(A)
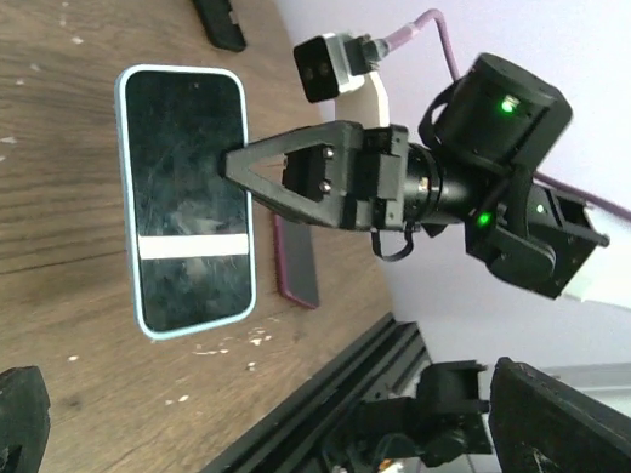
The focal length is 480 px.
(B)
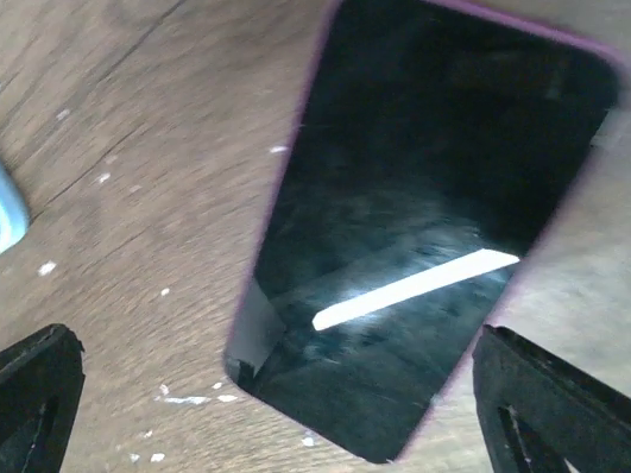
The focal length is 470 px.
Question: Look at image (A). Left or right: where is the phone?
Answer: Left.

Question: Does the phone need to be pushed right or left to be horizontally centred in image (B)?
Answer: Left.

